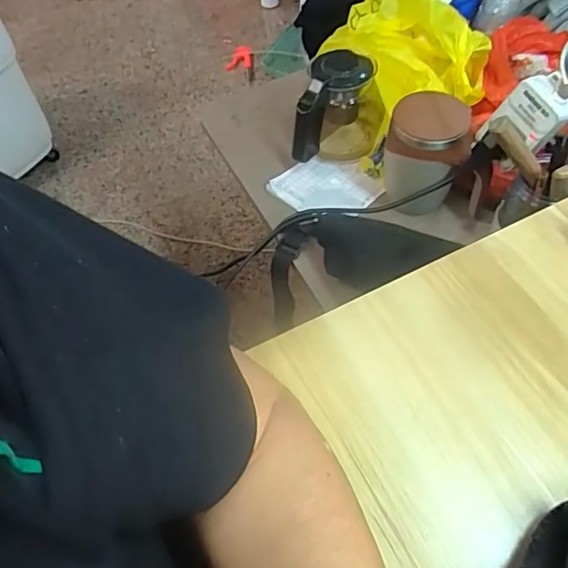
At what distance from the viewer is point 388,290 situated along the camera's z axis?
418mm

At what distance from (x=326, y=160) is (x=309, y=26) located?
1.587 feet

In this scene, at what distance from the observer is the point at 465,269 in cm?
42.2

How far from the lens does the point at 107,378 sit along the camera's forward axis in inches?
6.49

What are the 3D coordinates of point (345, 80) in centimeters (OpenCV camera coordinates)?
(7.8, -26.0, 66.8)

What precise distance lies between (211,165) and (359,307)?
46.86 inches

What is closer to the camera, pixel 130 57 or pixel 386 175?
pixel 386 175

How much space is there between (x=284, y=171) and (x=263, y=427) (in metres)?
0.535

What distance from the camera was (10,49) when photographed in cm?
121.4

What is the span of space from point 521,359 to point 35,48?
2.046m

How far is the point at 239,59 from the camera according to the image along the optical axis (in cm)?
174.2

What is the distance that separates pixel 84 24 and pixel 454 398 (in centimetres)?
205.9

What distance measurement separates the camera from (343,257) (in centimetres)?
62.0

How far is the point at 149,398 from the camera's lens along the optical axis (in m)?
0.182

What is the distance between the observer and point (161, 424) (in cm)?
18.5

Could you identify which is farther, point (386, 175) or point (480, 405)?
point (386, 175)

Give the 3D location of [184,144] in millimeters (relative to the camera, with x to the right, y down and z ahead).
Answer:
(-297, -415, 1556)

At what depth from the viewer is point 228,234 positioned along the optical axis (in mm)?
1378

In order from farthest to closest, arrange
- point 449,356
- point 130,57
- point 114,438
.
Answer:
1. point 130,57
2. point 449,356
3. point 114,438

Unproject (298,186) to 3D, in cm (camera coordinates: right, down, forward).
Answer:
(2.1, -13.5, 72.2)

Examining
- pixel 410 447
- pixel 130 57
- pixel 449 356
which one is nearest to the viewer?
pixel 410 447

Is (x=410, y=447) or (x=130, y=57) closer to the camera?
(x=410, y=447)

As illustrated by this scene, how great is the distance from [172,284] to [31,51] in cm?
202.7
